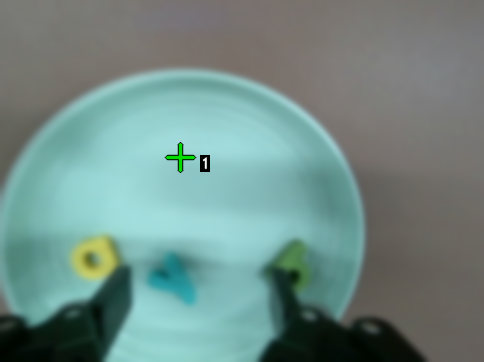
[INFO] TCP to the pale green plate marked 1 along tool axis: 2.5 cm
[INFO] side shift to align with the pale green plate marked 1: 1.4 cm to the left
